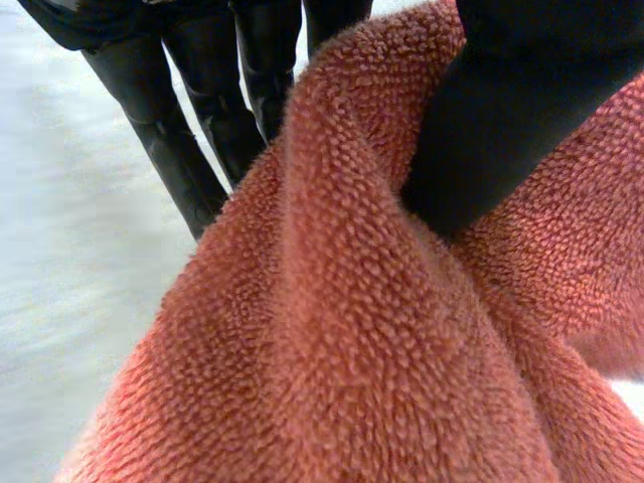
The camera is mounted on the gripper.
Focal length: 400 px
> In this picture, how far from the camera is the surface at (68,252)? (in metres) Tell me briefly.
Roughly 0.512 m from the viewpoint.
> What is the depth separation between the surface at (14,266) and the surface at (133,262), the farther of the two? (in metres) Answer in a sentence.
My estimate is 0.073 m.
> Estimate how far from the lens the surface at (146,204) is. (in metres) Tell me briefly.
0.580 m from the camera.
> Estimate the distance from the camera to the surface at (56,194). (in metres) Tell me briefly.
Estimated at 0.521 m.
